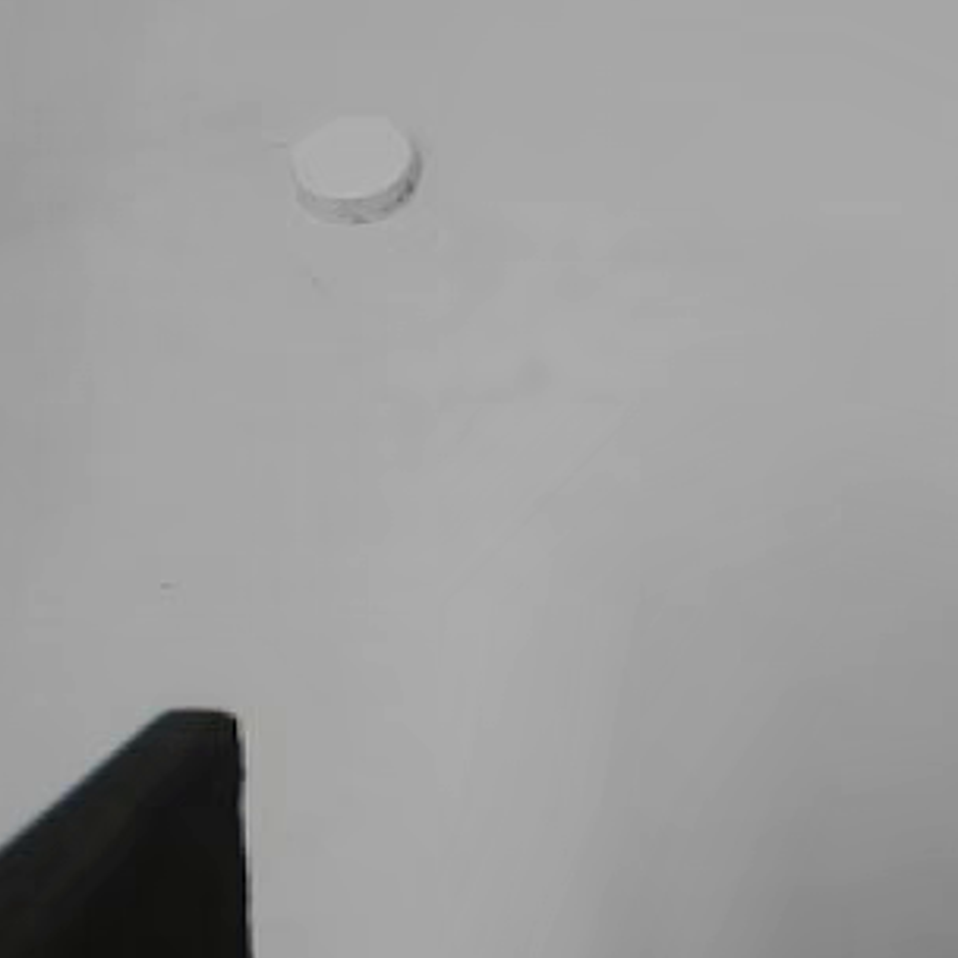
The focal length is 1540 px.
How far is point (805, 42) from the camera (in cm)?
53.6
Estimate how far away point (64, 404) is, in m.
0.445
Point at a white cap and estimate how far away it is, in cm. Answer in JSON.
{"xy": [357, 168], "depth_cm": 49.4}
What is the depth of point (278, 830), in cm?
37.2
